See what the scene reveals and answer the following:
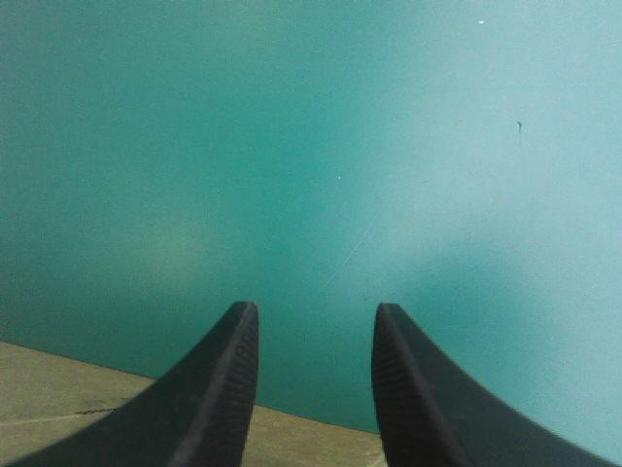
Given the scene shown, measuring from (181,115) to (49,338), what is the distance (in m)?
0.18

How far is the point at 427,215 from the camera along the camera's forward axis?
0.841ft

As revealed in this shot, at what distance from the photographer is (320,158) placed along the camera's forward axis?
277 millimetres

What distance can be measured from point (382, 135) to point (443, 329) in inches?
4.27

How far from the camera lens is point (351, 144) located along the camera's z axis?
27.2cm

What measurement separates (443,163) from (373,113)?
0.05m

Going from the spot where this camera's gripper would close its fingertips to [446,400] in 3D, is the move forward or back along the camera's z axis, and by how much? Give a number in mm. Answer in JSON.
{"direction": "back", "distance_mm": 45}

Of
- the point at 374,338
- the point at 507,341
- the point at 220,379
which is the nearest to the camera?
the point at 220,379

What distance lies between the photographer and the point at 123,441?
0.06m

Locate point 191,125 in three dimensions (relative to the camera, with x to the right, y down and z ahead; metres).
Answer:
(-0.075, -0.054, 0.307)

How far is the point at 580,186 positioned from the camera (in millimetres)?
235

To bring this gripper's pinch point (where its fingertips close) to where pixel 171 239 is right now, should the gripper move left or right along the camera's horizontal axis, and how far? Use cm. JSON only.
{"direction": "left", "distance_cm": 8.9}

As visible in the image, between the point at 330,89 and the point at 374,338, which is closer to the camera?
the point at 374,338

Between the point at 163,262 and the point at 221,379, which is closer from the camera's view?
the point at 221,379

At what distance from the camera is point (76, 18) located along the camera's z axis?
0.34 meters

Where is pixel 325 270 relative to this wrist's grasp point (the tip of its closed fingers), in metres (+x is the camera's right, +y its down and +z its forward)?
(0.007, 0.002, 0.149)

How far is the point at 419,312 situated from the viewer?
25.5 cm

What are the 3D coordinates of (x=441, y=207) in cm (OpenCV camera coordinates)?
(7.0, -0.2, 25.4)

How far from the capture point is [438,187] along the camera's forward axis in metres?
0.26

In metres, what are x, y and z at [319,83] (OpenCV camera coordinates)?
(0.005, -0.075, 0.281)

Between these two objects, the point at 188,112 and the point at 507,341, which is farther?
the point at 188,112

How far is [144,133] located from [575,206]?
10.11 inches

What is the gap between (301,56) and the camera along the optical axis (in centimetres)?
28.5

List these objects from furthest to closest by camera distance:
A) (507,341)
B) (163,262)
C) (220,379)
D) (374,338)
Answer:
(163,262) > (507,341) > (374,338) > (220,379)

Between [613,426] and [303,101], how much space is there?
22.7 centimetres

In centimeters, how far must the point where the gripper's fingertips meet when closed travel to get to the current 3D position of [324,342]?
15.3

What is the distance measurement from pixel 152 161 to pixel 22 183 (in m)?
0.11
